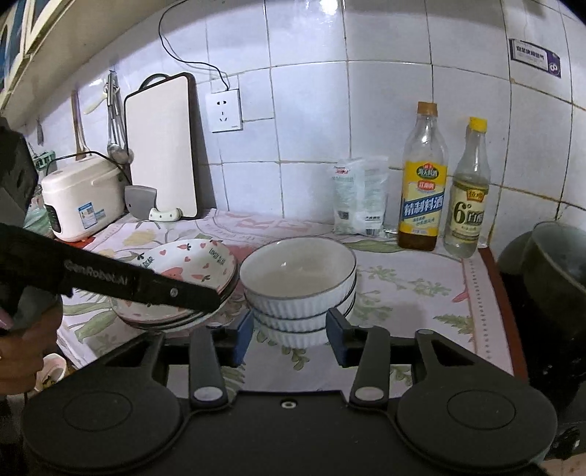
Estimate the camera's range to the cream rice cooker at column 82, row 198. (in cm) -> 58.1 centimeters
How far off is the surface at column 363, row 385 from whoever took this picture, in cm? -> 6.0 centimeters
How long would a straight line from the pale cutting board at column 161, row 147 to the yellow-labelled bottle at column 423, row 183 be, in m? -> 0.602 meters
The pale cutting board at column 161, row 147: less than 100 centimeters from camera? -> yes
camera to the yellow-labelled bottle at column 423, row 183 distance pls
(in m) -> 0.397 meters
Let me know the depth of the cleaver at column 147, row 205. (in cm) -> 68.3 centimeters
